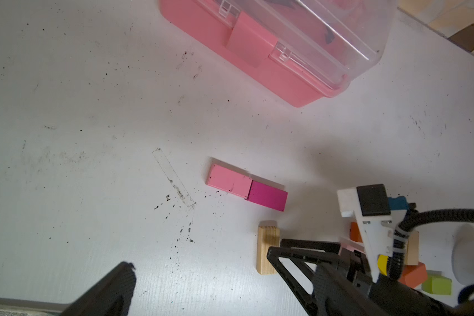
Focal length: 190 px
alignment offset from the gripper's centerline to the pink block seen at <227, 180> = right by 2 millimetres; down by 42 millimetres
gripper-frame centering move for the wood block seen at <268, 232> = right by 61 millimetres; down by 112 millimetres
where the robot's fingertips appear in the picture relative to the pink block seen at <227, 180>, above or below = below
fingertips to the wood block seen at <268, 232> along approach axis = 137 millimetres
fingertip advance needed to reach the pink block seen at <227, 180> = 156 millimetres
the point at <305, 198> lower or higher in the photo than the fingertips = higher
